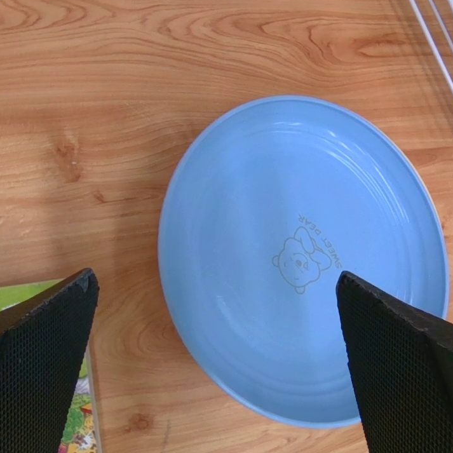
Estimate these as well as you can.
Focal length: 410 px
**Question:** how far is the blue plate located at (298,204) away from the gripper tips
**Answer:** I estimate 5.6 in.

